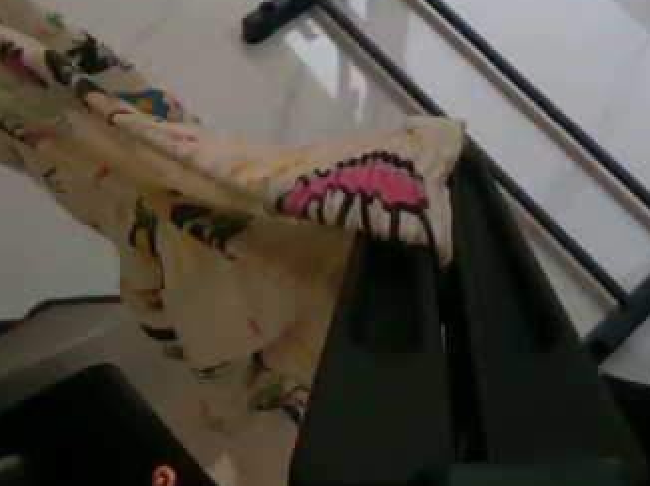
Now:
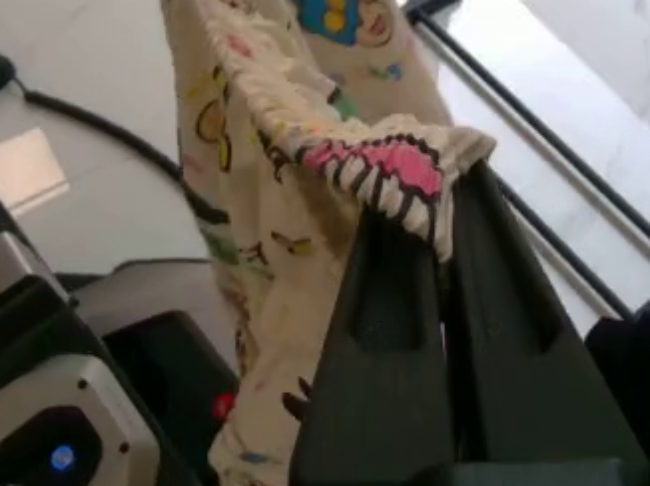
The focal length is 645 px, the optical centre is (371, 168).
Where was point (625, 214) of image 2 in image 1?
[620, 180]
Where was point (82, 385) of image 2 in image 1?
out of view
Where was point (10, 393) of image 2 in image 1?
out of view
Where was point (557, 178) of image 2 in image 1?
[543, 142]
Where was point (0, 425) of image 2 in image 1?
out of view
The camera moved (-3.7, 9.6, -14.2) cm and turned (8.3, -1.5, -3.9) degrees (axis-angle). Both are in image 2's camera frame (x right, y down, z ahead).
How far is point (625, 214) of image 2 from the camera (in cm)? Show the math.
In image 1: (620, 180)
Lens distortion: small
Corrected for the turn = (620, 180) rotated by (-8.3, 1.5, 3.9) degrees = (639, 293)
Parallax in y = 293 - 214 = 79 px
Pixels from centre = 293 - 168 = 125 px
Depth = (focal length × move down - pixels from centre × move ahead) / parallax = (645 × 9.6 - 125 × (-14.2)) / 79 = (6192 - (-1775)) / 79 = 7967 / 79 = 100.8 cm
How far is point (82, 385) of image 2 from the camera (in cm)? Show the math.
In image 1: out of view, so can't triangulate
Depth by eye ≈ 49.1 cm
